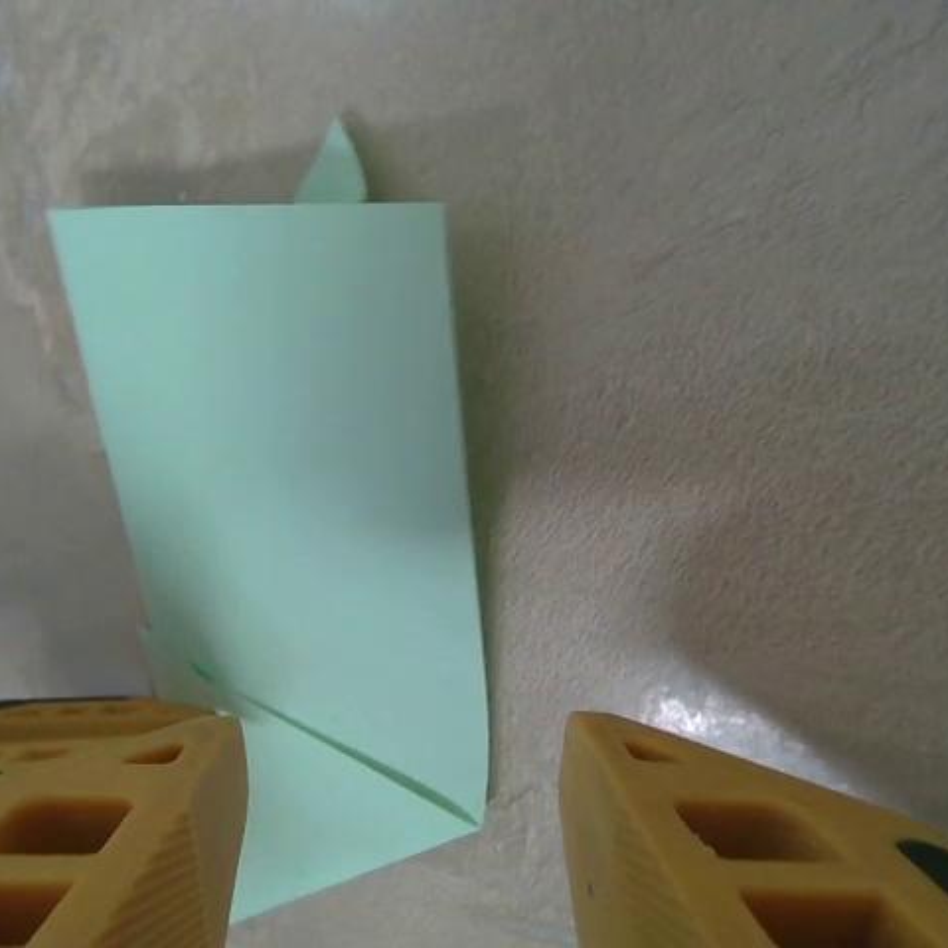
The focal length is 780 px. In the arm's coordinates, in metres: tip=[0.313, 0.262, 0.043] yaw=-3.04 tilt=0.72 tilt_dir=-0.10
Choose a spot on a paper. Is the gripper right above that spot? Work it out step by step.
Paper: pixel (267, 346)
Spot straight below the gripper: (536, 649)
Error right in the picture ≈ -0.049 m
Error up in the picture ≈ 0.040 m
Picture right, in the arm's axes = (cos(yaw), sin(yaw)) = (cos(-3.04), sin(-3.04)) = (-0.995, -0.101)
Picture up, in the arm's axes = (-sin(yaw), cos(yaw)) = (0.101, -0.995)
Move = error right · picture right + error up · picture up = -0.049 · (-0.995, -0.101) + 0.040 · (0.101, -0.995) = (0.053, -0.035) m
Target = tip + move = (0.313, 0.262) + (0.053, -0.035) = (0.366, 0.227) m
Distance to move = √(0.053² + (-0.035)²) = 0.064 m
Lined up (within 0.02 m)? 0.064 ≥ 0.02, so no
